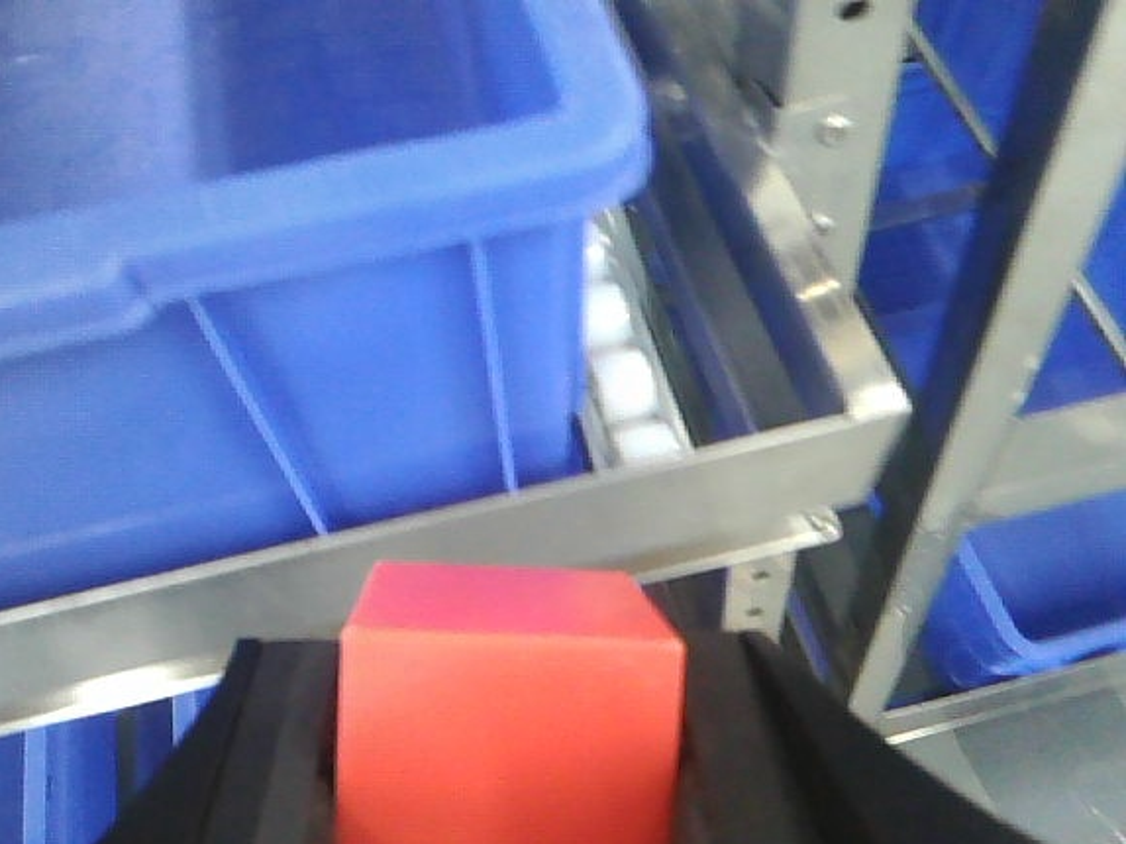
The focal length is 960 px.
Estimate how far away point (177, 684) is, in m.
0.39
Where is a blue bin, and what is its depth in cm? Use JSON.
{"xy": [1032, 599], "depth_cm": 93.3}
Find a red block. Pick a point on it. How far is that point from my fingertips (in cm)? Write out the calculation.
Where the fingertips would meet: at (504, 681), depth ≈ 12.0 cm
Red block: at (509, 721), depth ≈ 9.4 cm
Ahead = object depth - fingertip depth = 9.4 - 12.0 = -2.6 cm
Right of the fingertips ≈ 0.0 cm
Down from the fingertips ≈ -0.3 cm
Distance = √(ahead² + right² + down²) = √((-2.6)² + 0.0² + (-0.3)²) = 2.6 cm
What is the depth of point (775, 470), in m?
0.35
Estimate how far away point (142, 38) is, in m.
0.52
